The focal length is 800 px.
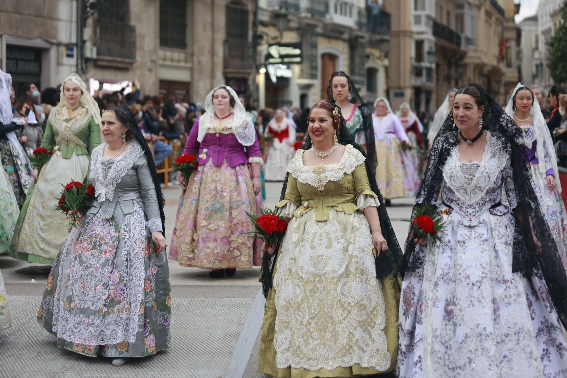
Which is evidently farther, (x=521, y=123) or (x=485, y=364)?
(x=521, y=123)

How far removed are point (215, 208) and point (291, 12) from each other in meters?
22.9

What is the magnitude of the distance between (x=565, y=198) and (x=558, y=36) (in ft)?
74.5

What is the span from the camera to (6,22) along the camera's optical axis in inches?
638

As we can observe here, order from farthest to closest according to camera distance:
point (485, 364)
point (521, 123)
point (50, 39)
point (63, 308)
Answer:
point (50, 39) > point (521, 123) > point (63, 308) > point (485, 364)

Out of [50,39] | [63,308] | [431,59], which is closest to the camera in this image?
[63,308]

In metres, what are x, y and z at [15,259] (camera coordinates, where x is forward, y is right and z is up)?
(8.88, -2.97, -0.78)

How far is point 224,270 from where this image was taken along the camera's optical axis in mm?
7977

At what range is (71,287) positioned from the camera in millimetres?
5266

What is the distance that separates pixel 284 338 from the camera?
4633 millimetres

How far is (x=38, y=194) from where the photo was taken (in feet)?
25.4

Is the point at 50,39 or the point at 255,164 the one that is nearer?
the point at 255,164

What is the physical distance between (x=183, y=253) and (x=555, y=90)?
175 inches

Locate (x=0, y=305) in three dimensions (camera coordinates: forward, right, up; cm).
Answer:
(536, -189, -78)

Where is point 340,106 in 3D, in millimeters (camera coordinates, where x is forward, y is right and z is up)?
(8297, 590, 850)

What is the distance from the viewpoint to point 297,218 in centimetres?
489

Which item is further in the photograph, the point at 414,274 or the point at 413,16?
the point at 413,16

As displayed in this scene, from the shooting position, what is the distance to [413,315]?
4566 millimetres

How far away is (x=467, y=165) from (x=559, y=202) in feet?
9.98

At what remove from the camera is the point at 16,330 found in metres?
5.96

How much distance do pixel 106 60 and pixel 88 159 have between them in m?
12.3

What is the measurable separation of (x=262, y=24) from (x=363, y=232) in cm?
2395

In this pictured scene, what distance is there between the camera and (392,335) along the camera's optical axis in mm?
4633
